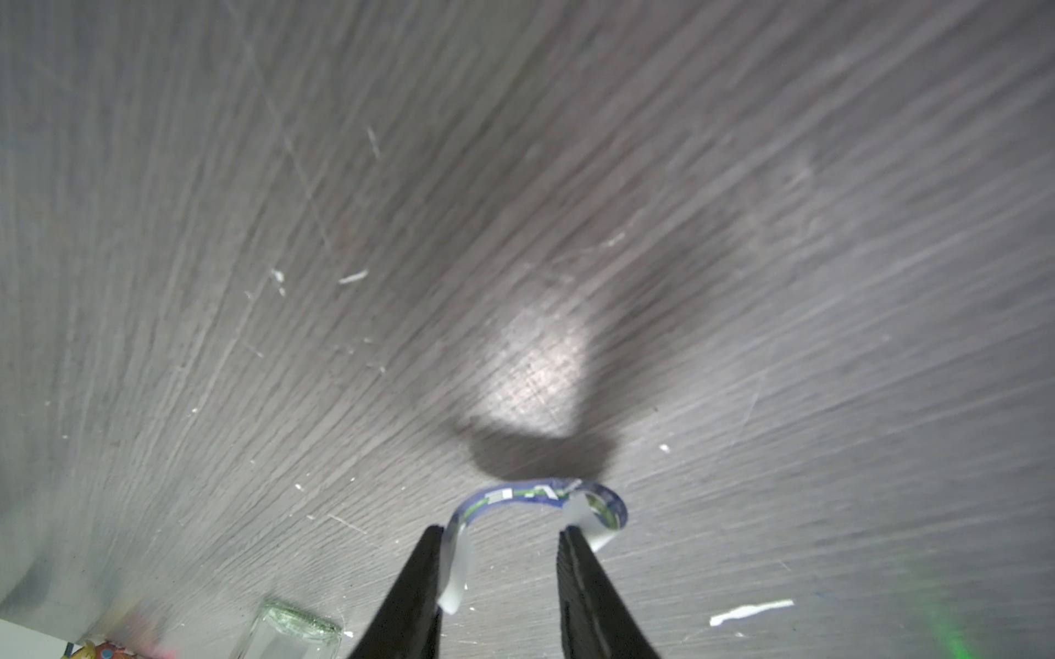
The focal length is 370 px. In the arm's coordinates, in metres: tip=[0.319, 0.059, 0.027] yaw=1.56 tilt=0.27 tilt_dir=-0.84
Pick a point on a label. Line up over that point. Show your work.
Label: pixel (531, 493)
Spot straight below the gripper: (522, 497)
Offset right in the image: about 0.002 m
Offset up in the image: about 0.002 m
Image right, in the arm's axes = (cos(yaw), sin(yaw)) = (cos(1.56), sin(1.56)) = (0.011, 1.000)
Image up, in the arm's axes = (-sin(yaw), cos(yaw)) = (-1.000, 0.011)
Move = offset right * image right + offset up * image up = 0.002 * (0.011, 1.000) + 0.002 * (-1.000, 0.011) = (-0.002, 0.002) m
New position = tip + move = (0.319, 0.059) + (-0.002, 0.002) = (0.317, 0.061) m
Distance to move = sqrt((-0.002)^2 + 0.002^2) = 0.003 m
Already lined up (within 0.02 m)? 0.003 < 0.02, so yes
